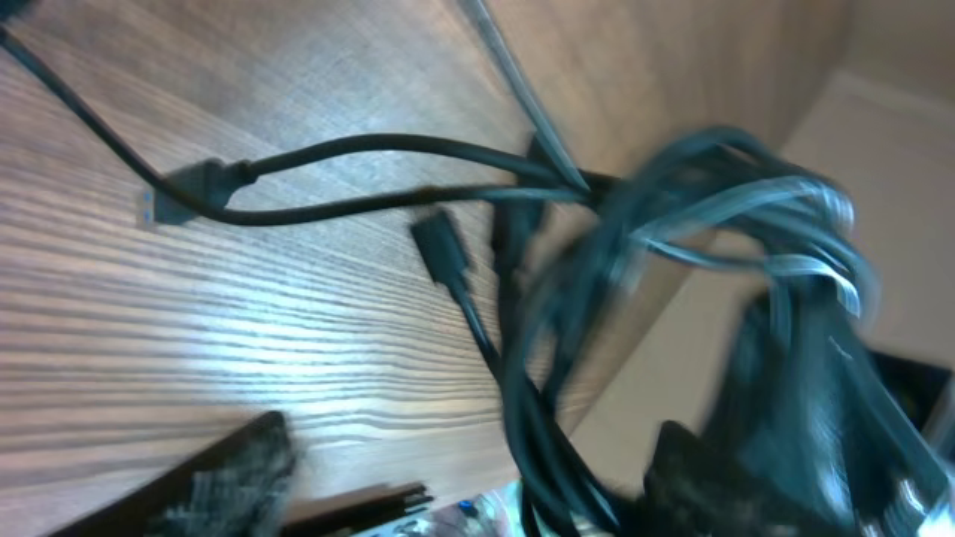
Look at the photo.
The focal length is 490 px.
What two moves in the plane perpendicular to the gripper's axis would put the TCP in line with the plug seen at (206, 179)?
Shift 11 cm to the left and 2 cm up.
